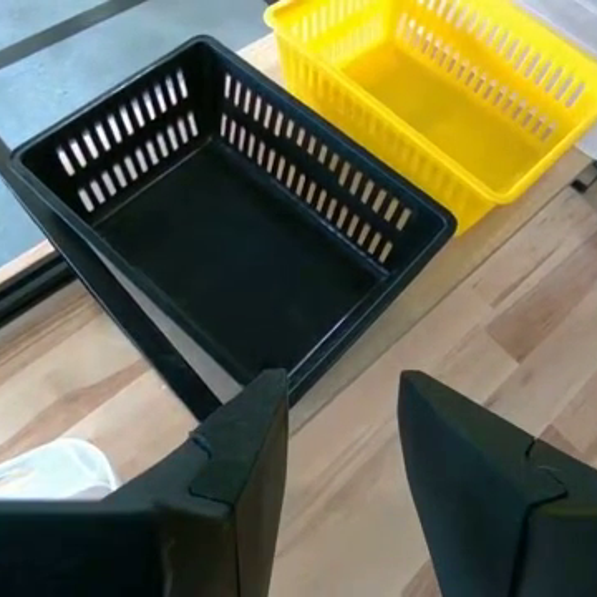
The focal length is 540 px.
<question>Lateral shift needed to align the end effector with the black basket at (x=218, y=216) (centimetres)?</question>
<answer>Left: 5.6cm</answer>
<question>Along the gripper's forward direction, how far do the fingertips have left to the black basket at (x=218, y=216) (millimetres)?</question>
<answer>Approximately 183mm</answer>
